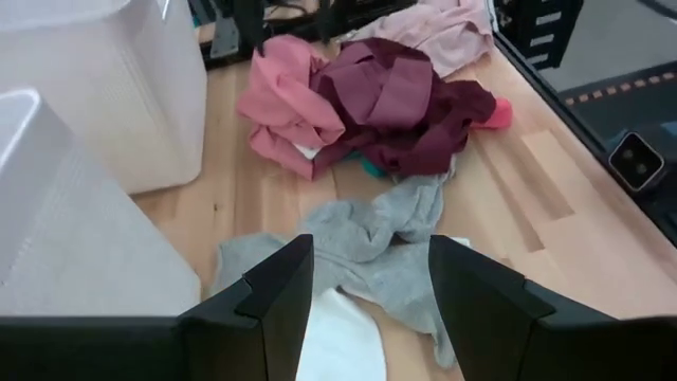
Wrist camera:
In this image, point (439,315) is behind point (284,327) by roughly twenty centimetres.
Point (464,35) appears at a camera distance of forty-eight centimetres.
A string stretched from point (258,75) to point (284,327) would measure thirty-seven centimetres.
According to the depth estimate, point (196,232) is thirty-nine centimetres from the camera.
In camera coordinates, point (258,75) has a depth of thirty-nine centimetres.
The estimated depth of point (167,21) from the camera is thirty-eight centimetres.
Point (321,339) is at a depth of twenty-nine centimetres.
